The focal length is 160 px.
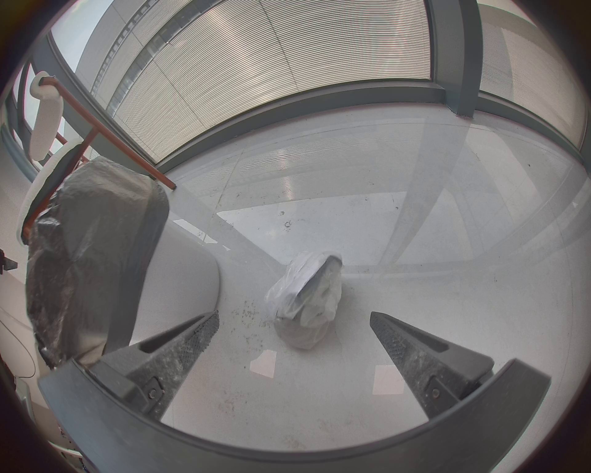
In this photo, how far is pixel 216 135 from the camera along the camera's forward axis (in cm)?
51.2

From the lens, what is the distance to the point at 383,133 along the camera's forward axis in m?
0.28

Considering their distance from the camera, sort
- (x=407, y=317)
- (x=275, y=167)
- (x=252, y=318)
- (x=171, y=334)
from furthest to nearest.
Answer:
(x=275, y=167) > (x=252, y=318) > (x=407, y=317) > (x=171, y=334)

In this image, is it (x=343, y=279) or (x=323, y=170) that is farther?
(x=323, y=170)

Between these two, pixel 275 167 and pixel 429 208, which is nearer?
pixel 429 208

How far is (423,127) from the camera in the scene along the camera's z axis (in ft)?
0.85

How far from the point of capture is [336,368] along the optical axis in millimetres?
144

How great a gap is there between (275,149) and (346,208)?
26.0 cm

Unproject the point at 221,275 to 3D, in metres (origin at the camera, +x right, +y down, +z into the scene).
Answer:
(-0.133, 0.070, 0.268)

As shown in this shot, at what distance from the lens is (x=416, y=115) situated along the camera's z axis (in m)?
0.28

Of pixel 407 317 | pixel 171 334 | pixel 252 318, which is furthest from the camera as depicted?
pixel 252 318

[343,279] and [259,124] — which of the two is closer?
[343,279]

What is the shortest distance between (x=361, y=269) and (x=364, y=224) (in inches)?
2.63

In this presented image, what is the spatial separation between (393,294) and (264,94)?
2.101 feet

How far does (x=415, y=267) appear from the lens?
0.533 ft

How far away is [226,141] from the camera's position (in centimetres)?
52.5

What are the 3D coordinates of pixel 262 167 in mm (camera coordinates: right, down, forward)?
(-77, -165, 362)

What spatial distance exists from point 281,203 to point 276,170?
0.10 m

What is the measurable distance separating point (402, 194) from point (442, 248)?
0.325 ft

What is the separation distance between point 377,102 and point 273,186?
1.287ft

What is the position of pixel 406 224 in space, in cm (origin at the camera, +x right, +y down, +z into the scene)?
(15.3, -1.6, 19.0)

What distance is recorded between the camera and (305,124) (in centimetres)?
39.2

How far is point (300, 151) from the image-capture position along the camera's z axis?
0.34 m
